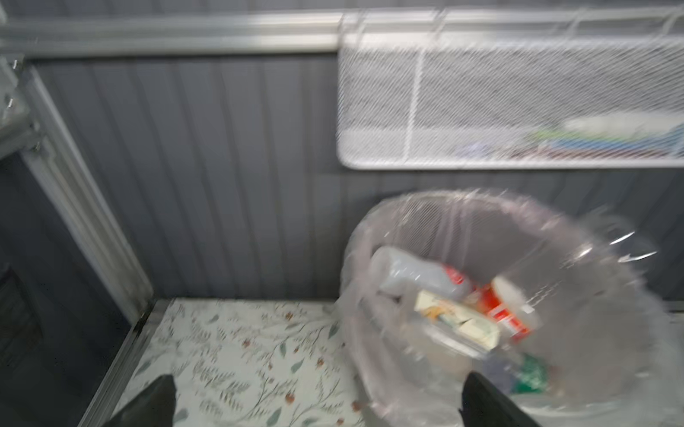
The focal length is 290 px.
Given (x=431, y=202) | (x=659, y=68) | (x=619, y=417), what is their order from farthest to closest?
(x=431, y=202)
(x=659, y=68)
(x=619, y=417)

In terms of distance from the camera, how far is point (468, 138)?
324 mm

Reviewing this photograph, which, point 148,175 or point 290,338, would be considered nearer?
point 148,175

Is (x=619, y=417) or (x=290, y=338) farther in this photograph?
(x=290, y=338)

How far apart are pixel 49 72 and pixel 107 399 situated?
0.49 m

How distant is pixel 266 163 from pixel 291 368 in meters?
0.33

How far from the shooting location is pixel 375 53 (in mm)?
256

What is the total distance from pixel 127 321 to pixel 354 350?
1.894 ft

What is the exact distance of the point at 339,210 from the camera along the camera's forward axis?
50.4 cm

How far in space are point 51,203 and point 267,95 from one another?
14.63 inches

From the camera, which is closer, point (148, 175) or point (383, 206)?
point (383, 206)

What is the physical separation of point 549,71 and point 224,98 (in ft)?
1.20

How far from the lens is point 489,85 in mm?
290

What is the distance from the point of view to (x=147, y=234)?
515 mm

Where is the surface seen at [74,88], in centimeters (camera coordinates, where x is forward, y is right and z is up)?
(37.0, -36.4, 15.9)

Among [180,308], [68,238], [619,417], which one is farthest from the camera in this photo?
[180,308]

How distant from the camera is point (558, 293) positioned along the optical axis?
35.0 cm

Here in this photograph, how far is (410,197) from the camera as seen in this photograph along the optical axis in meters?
0.40

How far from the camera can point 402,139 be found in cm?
29.9

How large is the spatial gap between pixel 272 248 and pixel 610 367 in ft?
1.52

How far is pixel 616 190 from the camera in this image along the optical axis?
1.657 ft

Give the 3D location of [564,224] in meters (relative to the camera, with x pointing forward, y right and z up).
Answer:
(0.345, 0.244, -0.012)

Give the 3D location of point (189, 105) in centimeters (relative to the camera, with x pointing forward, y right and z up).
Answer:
(39.2, -21.4, 14.0)
